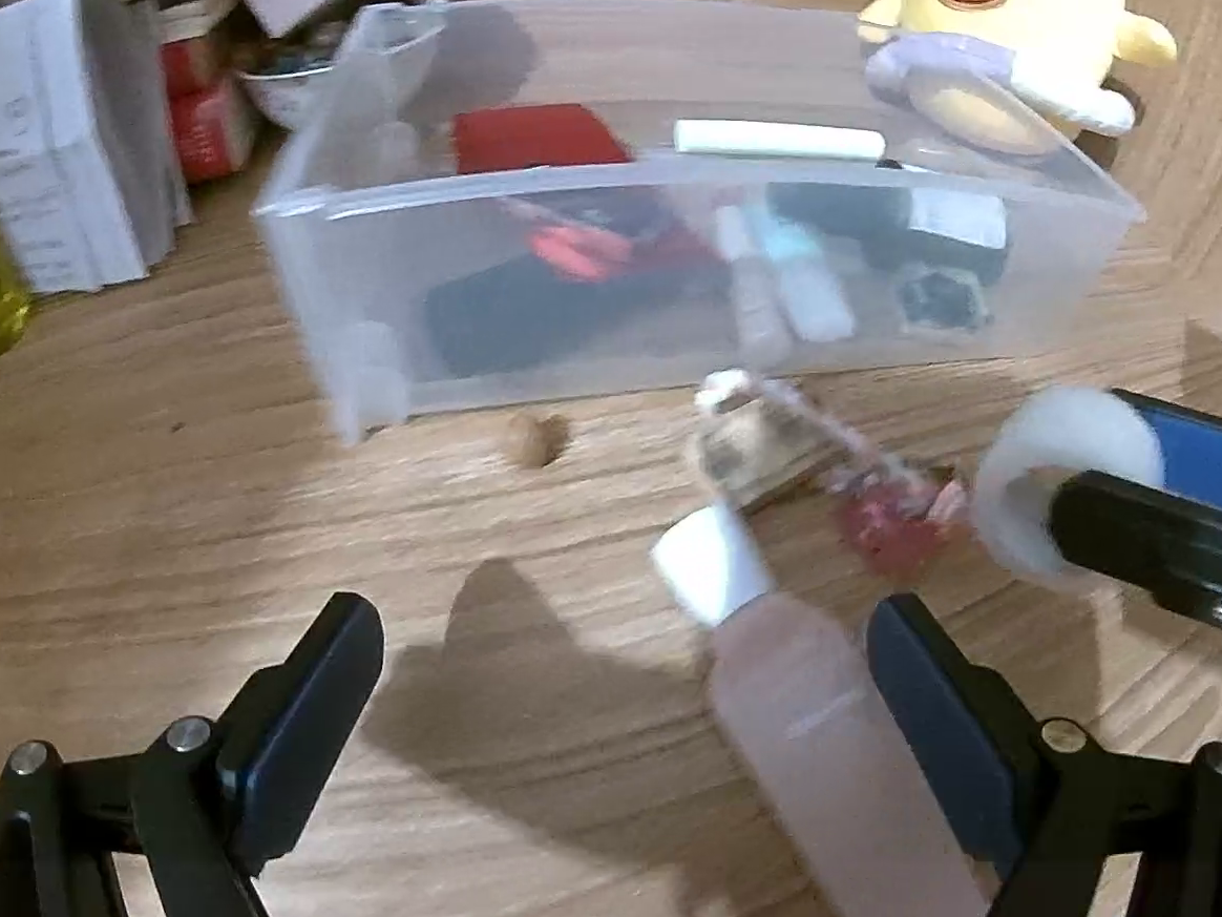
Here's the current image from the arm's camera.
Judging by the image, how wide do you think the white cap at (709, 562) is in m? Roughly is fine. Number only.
0.02
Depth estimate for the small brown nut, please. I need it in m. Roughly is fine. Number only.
0.17
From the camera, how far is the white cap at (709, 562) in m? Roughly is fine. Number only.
0.14
